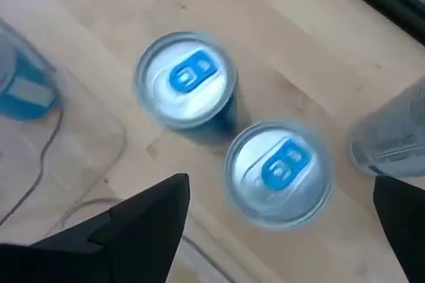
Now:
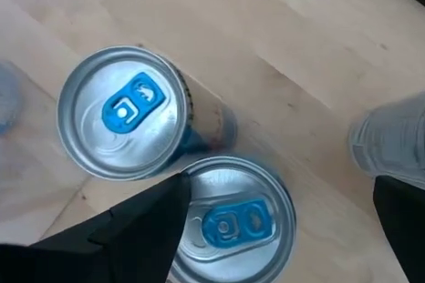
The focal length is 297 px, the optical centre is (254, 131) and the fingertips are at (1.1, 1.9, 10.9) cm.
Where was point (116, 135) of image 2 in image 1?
[178, 93]
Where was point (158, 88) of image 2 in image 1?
[212, 62]
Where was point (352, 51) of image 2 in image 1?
[352, 69]
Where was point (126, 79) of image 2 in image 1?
[189, 54]
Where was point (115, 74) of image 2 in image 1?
[181, 49]
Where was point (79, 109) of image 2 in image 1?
[151, 73]
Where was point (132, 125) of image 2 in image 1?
[191, 87]
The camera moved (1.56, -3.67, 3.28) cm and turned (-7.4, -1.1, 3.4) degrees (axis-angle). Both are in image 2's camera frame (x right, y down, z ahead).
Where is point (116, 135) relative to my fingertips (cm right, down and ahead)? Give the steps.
In image 1: (178, 93)
Lens distortion: small
Corrected for the turn = (178, 93) rotated by (7.4, 1.1, -3.4) degrees = (179, 58)
Shift in y = 58 - 135 = -77 px
Pixels from centre = 58 - 131 = -73 px
Depth = (focal length * move down - pixels from centre * move ahead) / shift = (297 * (-3.67) - (-73) * 3.28) / (-77) = (-1089.99 - (-239.44)) / (-77) = -850.55 / (-77) = 11.0 cm
Right of the camera = (x - centre x) * depth / focal length = (116 - 254) * 11.0 / 297 = -5.1 cm
Down from the camera = (y - centre y) * depth / focal length = (135 - 131) * 11.0 / 297 = 0.1 cm
Offset = (right, down, depth) - fingertips = (-5.1, 0.1, 11.0) - (1.1, 1.9, 10.9) = (-6.2, -1.8, 0.1) cm
Would the fingertips close on that exact spot? no
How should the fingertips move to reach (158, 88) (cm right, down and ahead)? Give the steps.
In image 1: (212, 62)
Lens distortion: small
Corrected for the turn = (212, 62) rotated by (7.4, 1.1, -3.4) degrees = (211, 23)
Shift in y = 23 - 88 = -65 px
Pixels from centre = 23 - 131 = -108 px
Depth = (focal length * move down - pixels from centre * move ahead) / shift = (297 * (-3.67) - (-108) * 3.28) / (-65) = (-1089.99 - (-354.24)) / (-65) = -735.75 / (-65) = 11.3 cm
Right of the camera = (x - centre x) * depth / focal length = (158 - 254) * 11.3 / 297 = -3.7 cm
Down from the camera = (y - centre y) * depth / focal length = (88 - 131) * 11.3 / 297 = -1.6 cm
Offset = (right, down, depth) - fingertips = (-3.7, -1.6, 11.3) - (1.1, 1.9, 10.9) = (-4.8, -3.5, 0.4) cm
Would the fingertips close on that exact spot? no
